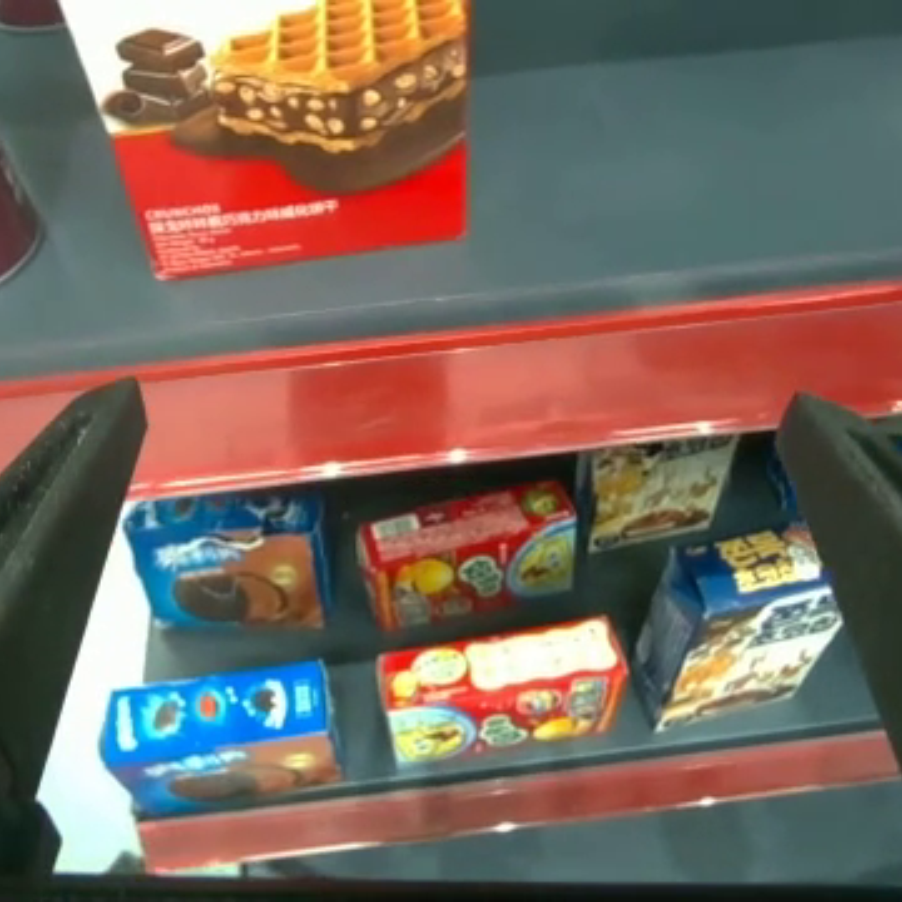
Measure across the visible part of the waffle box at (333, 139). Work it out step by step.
Real size ≈ 8.9 cm
Edge pixels: (111, 139), (462, 139)
Apparent size = 462 − 111 = 351 px
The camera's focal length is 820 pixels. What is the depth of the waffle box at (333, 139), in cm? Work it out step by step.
Depth = focal length × real size ÷ apparent size = 820 × 8.9 ÷ 351 = 20.8 cm
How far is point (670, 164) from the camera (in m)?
0.255
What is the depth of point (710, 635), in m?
0.452
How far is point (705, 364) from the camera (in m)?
0.220
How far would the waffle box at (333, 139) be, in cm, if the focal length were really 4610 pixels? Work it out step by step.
Depth = focal length × real size ÷ apparent size = 4610 × 8.9 ÷ 351 = 116.9 cm
